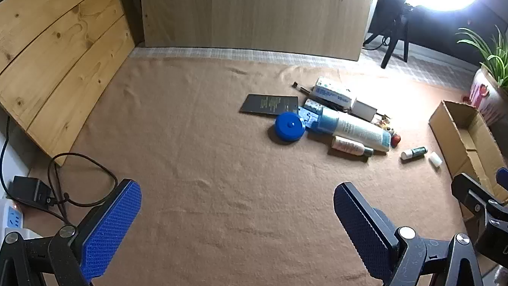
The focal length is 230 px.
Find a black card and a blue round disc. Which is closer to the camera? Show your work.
Black card: pixel (260, 104), depth ≈ 41.1 cm
Blue round disc: pixel (288, 123), depth ≈ 36.7 cm
Comparison: 36.7 < 41.1
Closer: blue round disc
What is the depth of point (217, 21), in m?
0.51
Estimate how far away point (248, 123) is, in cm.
38.6
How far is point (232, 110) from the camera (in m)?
0.40
